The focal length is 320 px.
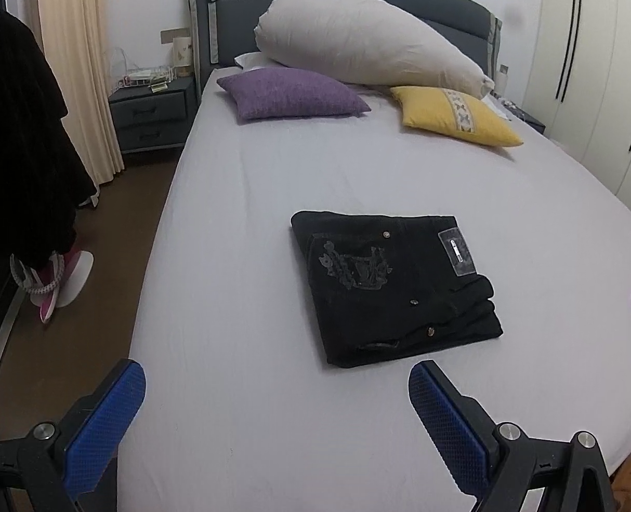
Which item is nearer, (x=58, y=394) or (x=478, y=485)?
(x=478, y=485)

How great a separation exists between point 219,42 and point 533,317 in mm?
1739

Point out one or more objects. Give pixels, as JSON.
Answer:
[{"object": "pants", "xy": [391, 290]}, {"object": "bed", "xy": [235, 456]}, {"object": "purple pillow", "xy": [292, 92]}]

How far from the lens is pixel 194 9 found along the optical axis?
1.22 metres

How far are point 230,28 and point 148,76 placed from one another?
1.752 ft

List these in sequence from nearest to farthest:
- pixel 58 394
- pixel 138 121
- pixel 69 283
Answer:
pixel 58 394 → pixel 69 283 → pixel 138 121

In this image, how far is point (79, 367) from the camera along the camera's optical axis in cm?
79.0

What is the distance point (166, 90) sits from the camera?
1.37m

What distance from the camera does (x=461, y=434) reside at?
2.90 inches

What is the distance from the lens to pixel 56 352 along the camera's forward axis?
807 mm

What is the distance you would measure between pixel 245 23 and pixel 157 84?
0.57 m

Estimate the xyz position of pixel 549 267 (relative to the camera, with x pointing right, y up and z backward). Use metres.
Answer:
(0.360, -0.010, -0.395)

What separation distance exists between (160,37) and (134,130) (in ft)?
1.93

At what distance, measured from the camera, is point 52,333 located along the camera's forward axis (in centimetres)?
85.2

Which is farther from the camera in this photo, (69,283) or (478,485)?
(69,283)

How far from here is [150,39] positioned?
1355 millimetres

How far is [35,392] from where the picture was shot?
0.68 m

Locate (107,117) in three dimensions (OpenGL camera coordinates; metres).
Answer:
(-1.109, 0.790, -1.366)
